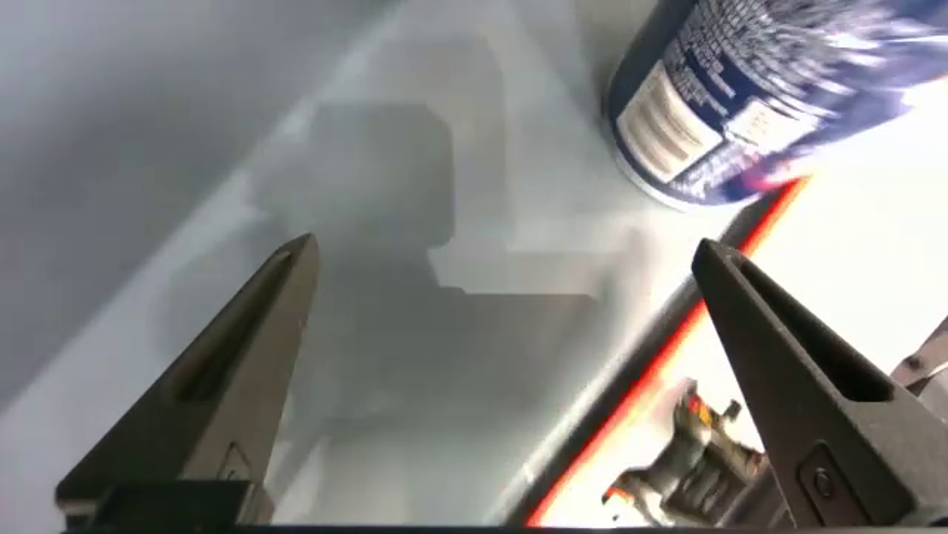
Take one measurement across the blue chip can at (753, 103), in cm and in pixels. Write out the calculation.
Actual span: about 6.6 cm
Endpoints: (627, 103), (905, 103)
Span in the image = 905 - 627 = 278 px
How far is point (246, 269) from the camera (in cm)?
16.5
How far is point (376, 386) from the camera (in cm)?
15.9
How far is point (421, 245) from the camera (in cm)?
16.6
